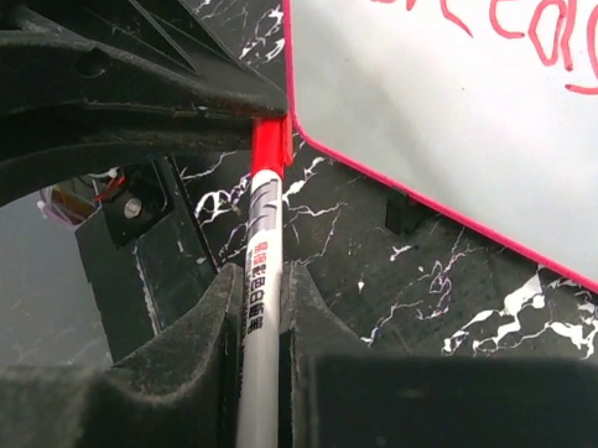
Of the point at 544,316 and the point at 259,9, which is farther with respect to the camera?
the point at 259,9

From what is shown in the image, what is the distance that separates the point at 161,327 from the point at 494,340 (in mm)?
260

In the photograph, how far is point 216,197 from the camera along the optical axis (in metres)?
0.46

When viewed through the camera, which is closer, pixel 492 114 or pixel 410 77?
pixel 492 114

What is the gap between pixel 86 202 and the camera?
539 millimetres

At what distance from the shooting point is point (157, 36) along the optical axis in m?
0.17

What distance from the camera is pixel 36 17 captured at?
0.422ft

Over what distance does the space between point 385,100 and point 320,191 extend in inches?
4.35

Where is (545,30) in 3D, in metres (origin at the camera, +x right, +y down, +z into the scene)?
(0.106, -0.084, 0.230)

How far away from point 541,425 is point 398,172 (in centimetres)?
31.5

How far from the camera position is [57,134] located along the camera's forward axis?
0.15 meters

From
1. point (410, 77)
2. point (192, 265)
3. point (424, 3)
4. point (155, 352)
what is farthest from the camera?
point (192, 265)

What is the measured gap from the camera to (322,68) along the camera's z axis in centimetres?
34.1

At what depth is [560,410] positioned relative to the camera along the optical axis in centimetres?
3.3

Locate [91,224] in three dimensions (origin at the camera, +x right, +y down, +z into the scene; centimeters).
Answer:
(-20.4, 0.1, 52.4)

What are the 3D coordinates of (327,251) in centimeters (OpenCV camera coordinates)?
(2.0, 2.0, 39.1)

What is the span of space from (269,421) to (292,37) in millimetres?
290

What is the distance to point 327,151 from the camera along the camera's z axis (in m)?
0.38

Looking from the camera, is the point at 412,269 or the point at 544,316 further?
the point at 412,269

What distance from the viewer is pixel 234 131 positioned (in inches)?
7.48

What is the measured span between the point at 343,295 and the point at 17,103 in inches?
10.97

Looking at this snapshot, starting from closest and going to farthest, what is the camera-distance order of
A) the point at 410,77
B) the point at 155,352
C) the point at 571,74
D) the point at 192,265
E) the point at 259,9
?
1. the point at 155,352
2. the point at 571,74
3. the point at 410,77
4. the point at 192,265
5. the point at 259,9

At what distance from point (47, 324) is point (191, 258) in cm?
17.3
